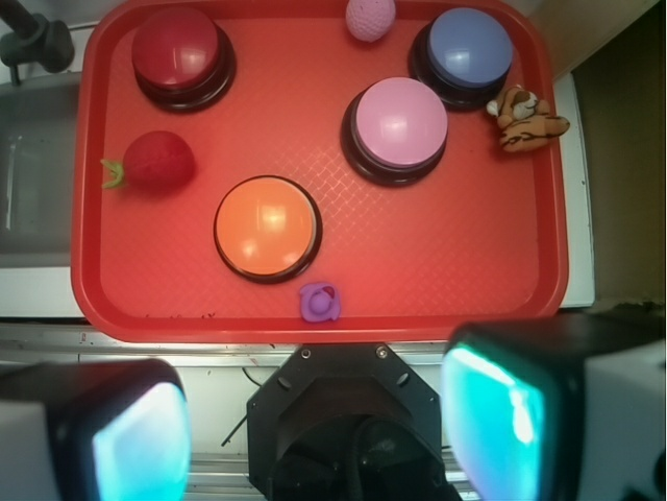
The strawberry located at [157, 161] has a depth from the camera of 25 cm.
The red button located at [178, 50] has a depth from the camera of 26 cm.
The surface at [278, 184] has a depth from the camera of 26 cm.
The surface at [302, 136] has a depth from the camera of 29 cm.
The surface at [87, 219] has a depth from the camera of 28 cm.
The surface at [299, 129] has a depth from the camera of 29 cm.
